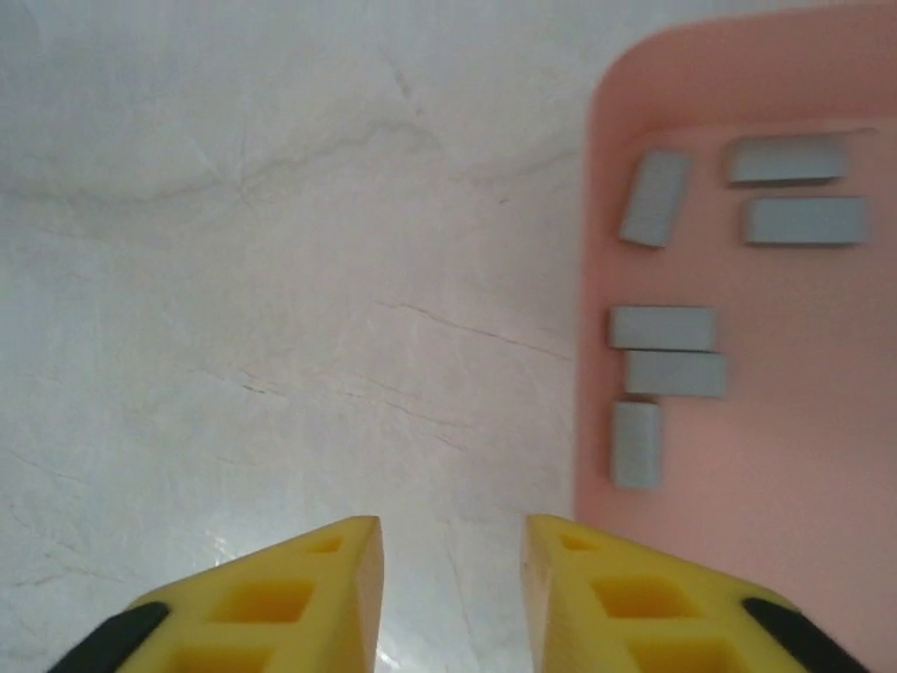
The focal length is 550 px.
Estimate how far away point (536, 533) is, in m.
0.08
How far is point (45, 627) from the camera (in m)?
0.21
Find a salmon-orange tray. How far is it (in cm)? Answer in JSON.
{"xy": [827, 463], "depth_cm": 15.0}
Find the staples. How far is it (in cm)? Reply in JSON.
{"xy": [667, 331], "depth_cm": 15.9}
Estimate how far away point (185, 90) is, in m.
0.20
